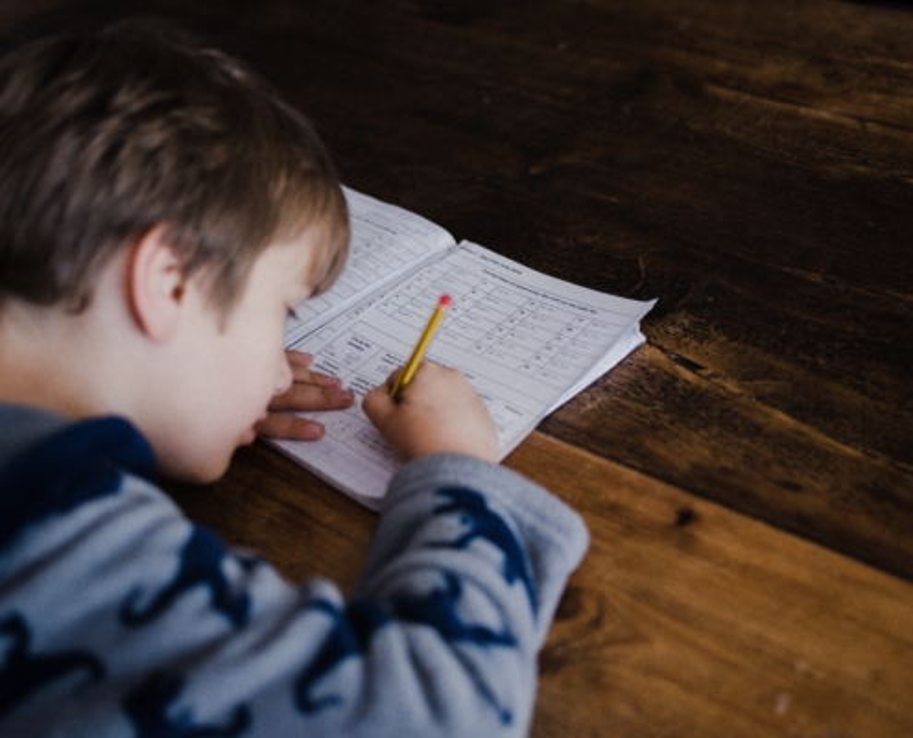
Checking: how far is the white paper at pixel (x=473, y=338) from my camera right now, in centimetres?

100.1 centimetres

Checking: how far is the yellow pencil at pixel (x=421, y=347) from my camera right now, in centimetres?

90.3 centimetres

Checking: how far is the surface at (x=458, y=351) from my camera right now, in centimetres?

99.0 centimetres

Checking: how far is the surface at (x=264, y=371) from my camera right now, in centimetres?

88.5 centimetres

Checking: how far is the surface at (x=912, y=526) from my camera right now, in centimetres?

84.9 centimetres

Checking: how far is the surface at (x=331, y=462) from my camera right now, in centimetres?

90.9 centimetres

